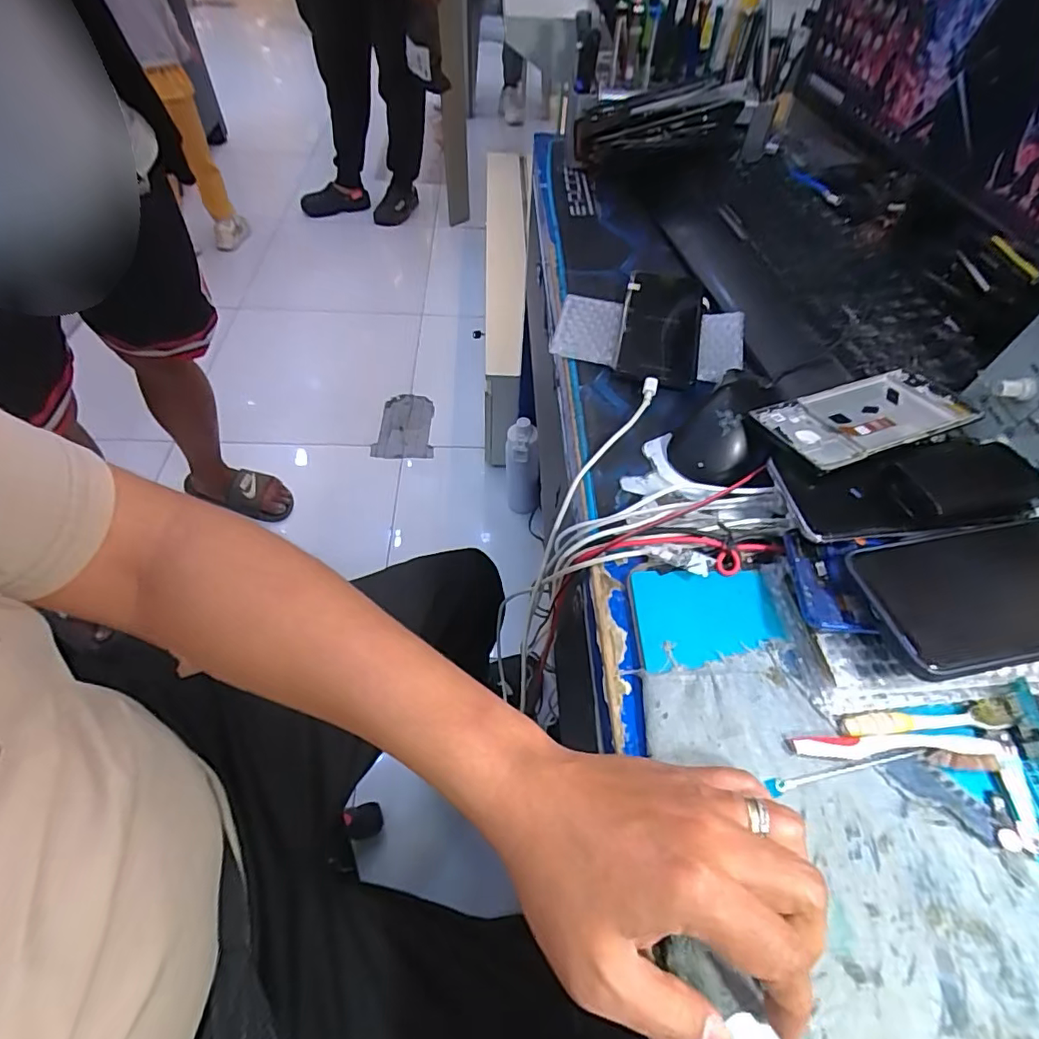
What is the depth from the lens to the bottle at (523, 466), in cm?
126.5
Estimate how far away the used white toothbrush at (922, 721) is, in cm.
30.3
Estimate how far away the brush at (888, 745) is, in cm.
29.2
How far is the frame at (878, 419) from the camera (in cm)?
39.8
